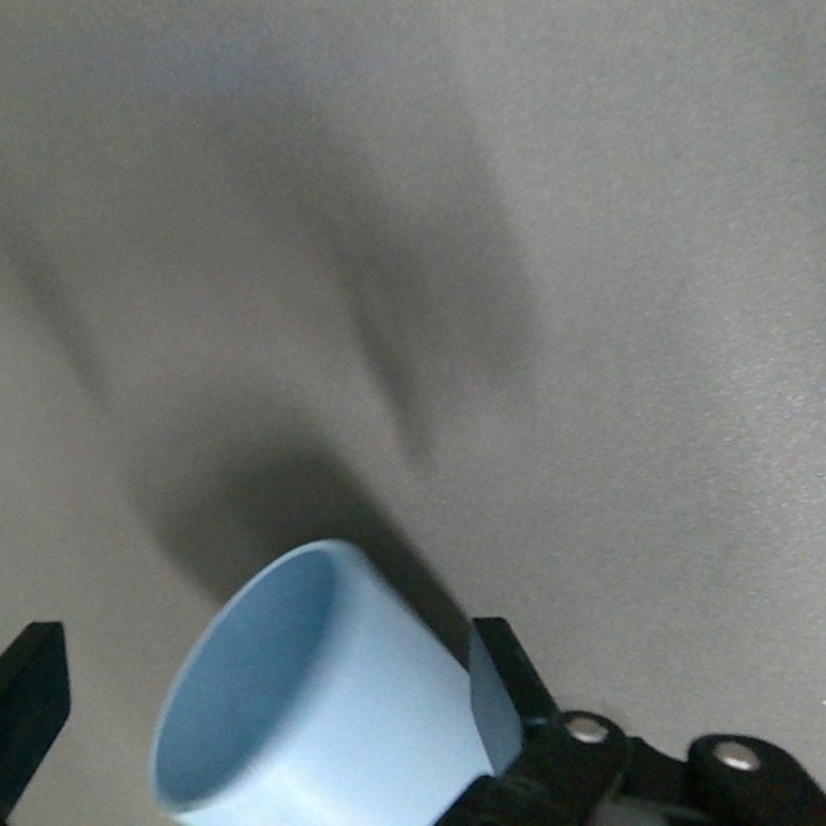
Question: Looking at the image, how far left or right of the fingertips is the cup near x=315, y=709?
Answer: Right by 1.0 cm.

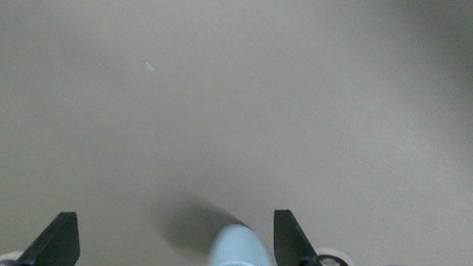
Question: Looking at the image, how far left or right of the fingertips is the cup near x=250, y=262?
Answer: Right by 6.3 cm.

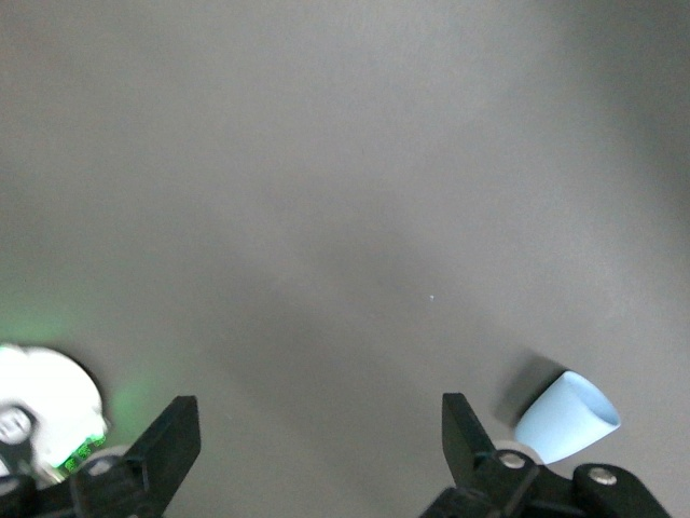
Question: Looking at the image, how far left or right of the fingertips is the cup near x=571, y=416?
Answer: Right by 27.5 cm.

